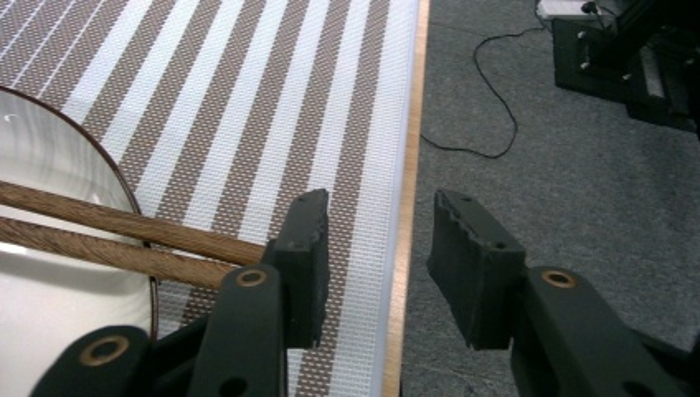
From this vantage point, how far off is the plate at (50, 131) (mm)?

I'd say 123 mm.

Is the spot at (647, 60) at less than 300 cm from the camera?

Yep

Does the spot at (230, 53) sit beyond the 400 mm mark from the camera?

Nope

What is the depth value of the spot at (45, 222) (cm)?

Maybe 12.5 cm.

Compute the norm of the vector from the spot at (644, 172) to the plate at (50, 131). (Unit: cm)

Just about 129.1 cm.

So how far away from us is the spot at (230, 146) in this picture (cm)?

About 15.9 cm from the camera.

